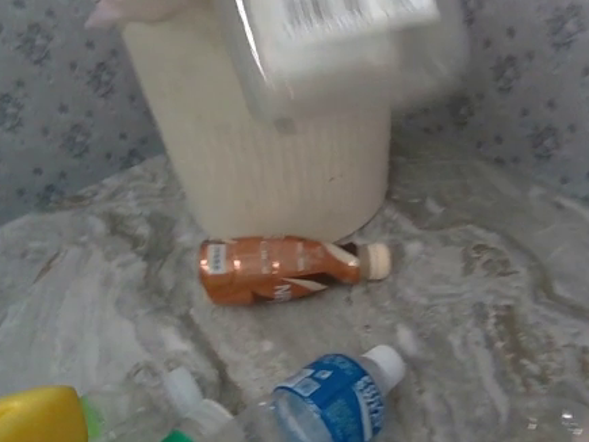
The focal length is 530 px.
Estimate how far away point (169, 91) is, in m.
0.42
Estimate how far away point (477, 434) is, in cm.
36.1
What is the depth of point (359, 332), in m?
0.44
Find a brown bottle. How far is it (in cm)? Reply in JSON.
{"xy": [243, 270], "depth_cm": 43.3}
